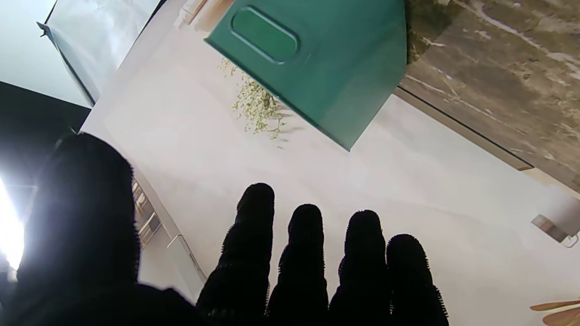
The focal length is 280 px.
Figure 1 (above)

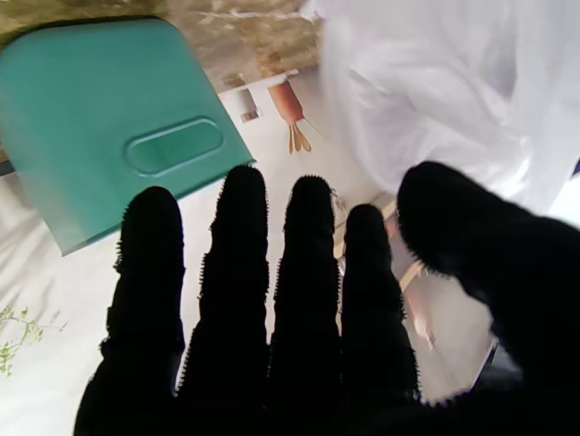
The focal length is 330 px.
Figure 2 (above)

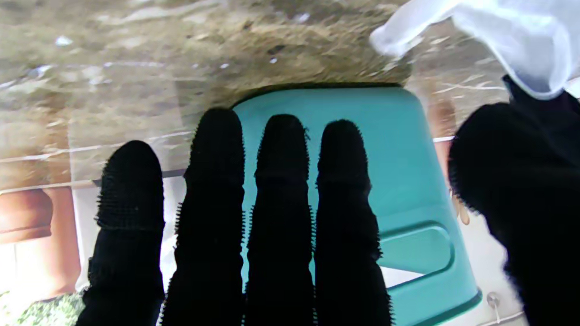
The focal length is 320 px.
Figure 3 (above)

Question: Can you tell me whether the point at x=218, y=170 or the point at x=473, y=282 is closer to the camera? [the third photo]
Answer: The point at x=218, y=170

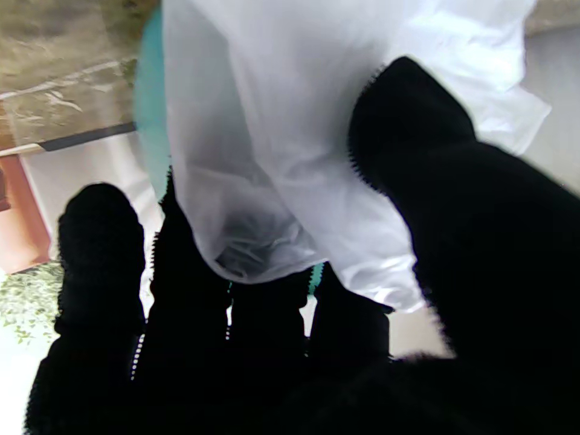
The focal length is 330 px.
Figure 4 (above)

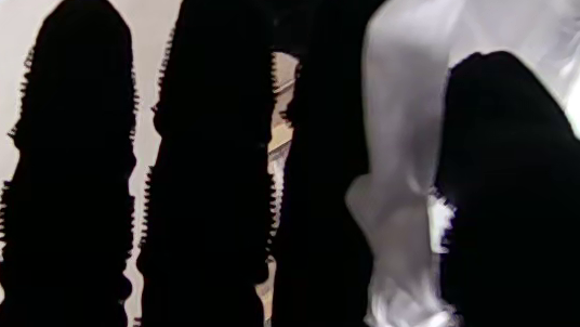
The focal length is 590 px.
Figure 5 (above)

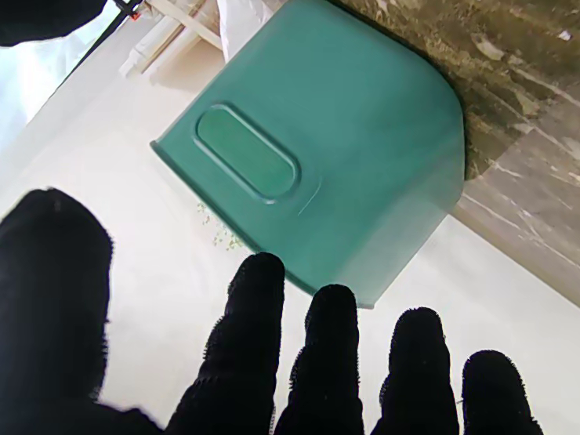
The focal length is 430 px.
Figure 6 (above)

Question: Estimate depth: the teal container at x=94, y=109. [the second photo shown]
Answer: About 230 mm

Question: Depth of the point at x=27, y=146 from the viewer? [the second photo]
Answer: About 254 mm

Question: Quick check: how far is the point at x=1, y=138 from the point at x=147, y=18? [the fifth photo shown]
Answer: About 235 mm

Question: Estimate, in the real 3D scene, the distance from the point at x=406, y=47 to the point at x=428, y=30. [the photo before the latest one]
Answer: About 4 mm

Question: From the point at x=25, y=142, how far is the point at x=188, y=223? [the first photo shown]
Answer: About 2501 mm

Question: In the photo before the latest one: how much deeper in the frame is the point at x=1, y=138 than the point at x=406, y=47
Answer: About 507 mm

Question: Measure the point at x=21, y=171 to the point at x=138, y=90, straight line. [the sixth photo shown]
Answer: About 397 mm

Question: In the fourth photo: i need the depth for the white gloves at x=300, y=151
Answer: About 91 mm

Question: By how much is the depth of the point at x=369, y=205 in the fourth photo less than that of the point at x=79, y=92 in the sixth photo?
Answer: 998 mm

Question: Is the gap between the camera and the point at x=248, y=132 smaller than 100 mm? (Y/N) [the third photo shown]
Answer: N

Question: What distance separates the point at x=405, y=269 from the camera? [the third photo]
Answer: About 181 mm

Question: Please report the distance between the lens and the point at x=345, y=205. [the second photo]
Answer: About 846 mm

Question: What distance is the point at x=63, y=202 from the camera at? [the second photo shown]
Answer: About 244 mm

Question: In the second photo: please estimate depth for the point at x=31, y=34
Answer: About 224 mm

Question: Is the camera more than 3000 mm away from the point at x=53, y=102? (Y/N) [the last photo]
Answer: N

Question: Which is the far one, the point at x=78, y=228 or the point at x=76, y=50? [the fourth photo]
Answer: The point at x=76, y=50

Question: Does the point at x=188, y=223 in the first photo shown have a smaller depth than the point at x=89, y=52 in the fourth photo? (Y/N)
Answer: N

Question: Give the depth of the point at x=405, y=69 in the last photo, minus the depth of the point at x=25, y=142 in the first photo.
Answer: -2062 mm

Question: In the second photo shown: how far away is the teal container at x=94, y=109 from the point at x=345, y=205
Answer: About 678 mm

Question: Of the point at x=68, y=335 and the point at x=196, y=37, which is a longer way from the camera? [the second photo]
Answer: The point at x=68, y=335

